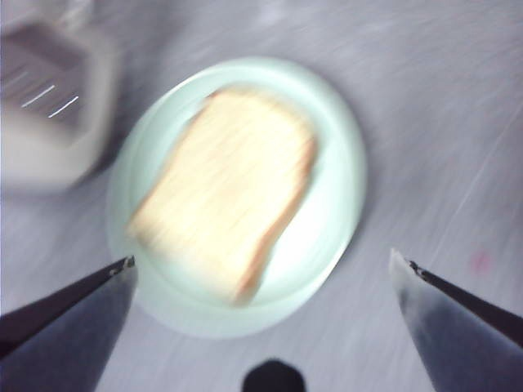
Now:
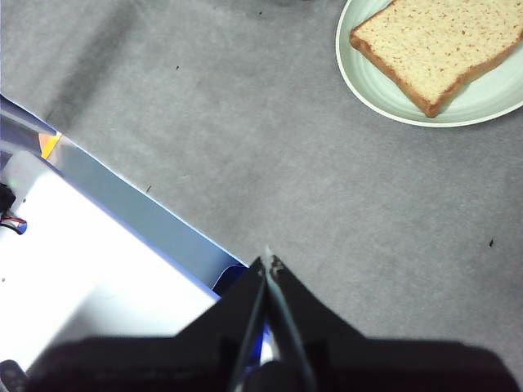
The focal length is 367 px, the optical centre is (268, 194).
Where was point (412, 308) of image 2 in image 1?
out of view
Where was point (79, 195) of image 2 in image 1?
out of view
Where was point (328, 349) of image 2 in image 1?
on the gripper
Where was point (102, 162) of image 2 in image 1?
out of view
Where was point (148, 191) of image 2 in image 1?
out of view
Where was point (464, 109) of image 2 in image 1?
[281, 275]
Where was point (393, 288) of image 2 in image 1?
out of view
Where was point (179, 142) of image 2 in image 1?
out of view
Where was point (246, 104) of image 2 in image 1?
hidden
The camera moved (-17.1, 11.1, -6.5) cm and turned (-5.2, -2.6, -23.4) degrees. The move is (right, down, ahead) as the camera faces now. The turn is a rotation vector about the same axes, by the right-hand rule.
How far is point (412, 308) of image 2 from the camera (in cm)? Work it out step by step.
Same point in image 1: out of view, so can't triangulate
Depth: about 30.1 cm
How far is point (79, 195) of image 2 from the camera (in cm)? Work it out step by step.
Same point in image 1: out of view, so can't triangulate
Depth: about 46.8 cm
